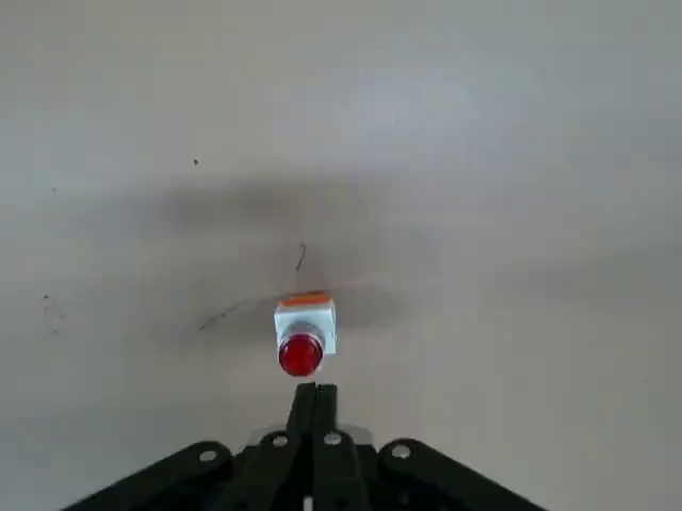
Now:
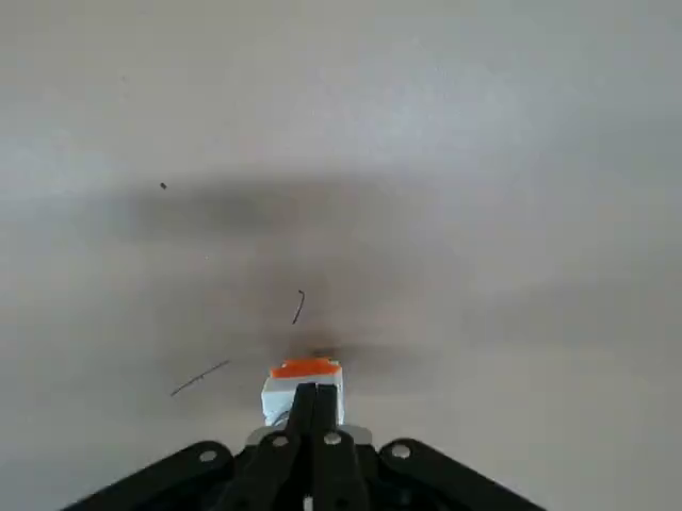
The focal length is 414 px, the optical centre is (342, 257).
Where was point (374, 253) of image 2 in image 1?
[359, 214]
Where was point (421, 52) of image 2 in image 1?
[393, 56]
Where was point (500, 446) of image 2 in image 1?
[461, 370]
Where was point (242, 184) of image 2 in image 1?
[255, 159]
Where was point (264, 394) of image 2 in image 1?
[277, 316]
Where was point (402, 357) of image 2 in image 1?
[381, 297]
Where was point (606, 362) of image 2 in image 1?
[543, 301]
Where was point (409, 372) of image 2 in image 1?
[388, 309]
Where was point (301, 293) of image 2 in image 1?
[302, 246]
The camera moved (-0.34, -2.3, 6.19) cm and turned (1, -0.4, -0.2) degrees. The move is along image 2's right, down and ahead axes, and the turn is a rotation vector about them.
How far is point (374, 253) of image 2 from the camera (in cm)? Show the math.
Match in image 1: (359, 214)
Lens distortion: small
With the camera's turn undone = (359, 214) rotated by (-1, 0.4, 0.2) degrees = (362, 221)
Disparity in y = 221 - 253 = -32 px
Pixels from centre = 221 - 257 = -36 px
Depth = (focal length · move down - pixels from centre · move ahead) / disparity = (414 · (-2.3) - (-36) · 6.19) / (-32) = (-952.2 - (-222.84)) / (-32) = -729.36 / (-32) = 22.8 cm
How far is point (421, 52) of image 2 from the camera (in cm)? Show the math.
Match in image 1: (393, 56)
Lens distortion: small
With the camera's turn undone = (393, 56) rotated by (-1, 0.4, 0.2) degrees = (396, 65)
Disparity in x = 396 - 421 = -25 px
Pixels from centre = 396 - 342 = 54 px
Depth = (focal length · move right - pixels from centre · move ahead) / disparity = (414 · (-0.34) - 54 · 6.19) / (-25) = (-140.76 - 334.26) / (-25) = -475.02 / (-25) = 19.0 cm
